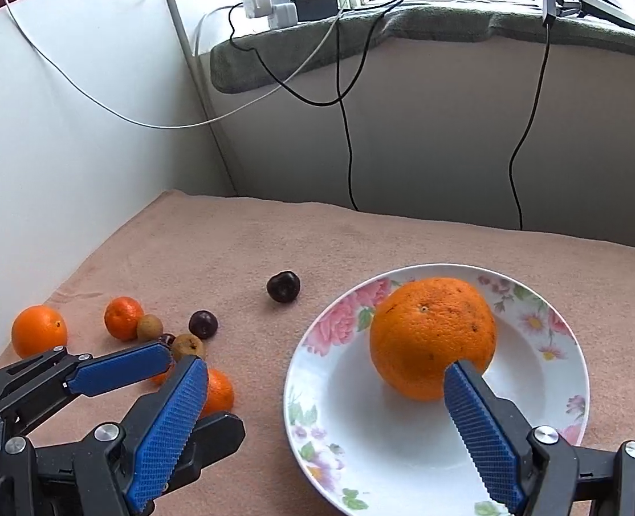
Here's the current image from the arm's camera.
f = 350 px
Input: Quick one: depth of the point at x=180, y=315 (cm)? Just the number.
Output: 31.2
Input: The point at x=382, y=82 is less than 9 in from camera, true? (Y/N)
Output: N
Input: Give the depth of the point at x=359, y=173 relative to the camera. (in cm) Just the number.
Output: 49.8
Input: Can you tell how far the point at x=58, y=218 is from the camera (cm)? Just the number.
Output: 37.2
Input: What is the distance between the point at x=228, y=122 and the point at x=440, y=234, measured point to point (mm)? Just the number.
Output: 422
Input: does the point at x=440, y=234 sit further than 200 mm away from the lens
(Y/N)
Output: Y
